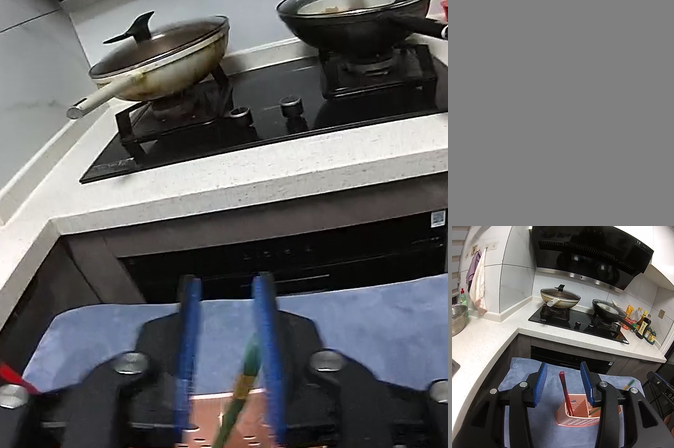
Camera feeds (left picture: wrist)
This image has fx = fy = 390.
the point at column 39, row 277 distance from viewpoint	0.62 m.
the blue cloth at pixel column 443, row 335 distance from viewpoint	0.33 m.
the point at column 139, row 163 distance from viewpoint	0.71 m.
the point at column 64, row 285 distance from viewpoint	0.69 m.
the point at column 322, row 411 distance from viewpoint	0.07 m.
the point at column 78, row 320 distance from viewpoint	0.51 m.
